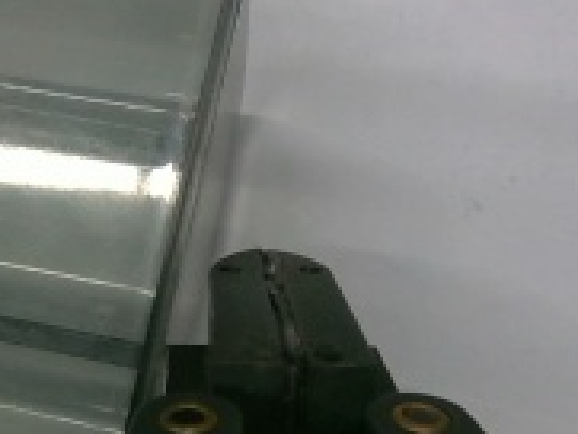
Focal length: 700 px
### So how far away from us is the spot at pixel (33, 336) in this picture? Tell me briefly.
Looks like 4.8 inches.

### Let me know the depth of the spot at pixel (33, 132). Answer in a sentence.
It's 5.6 inches away.

### Give the depth of the spot at pixel (493, 269) relative to the camera. Tell me briefly.
Approximately 5.5 inches.

### So is the spot at pixel (257, 59) further from the camera than 11 inches, would you say? (yes/no)
no

### need distance the spot at pixel (486, 426) to the spot at pixel (257, 59)
Answer in a sentence.
My estimate is 3.4 inches.

### What's the depth to the spot at pixel (486, 426)? Answer in a sentence.
The spot at pixel (486, 426) sits about 5.1 inches away.

### How far does the spot at pixel (534, 307) lie from the point of view of this shot? Tell me briefly.
5.4 inches.

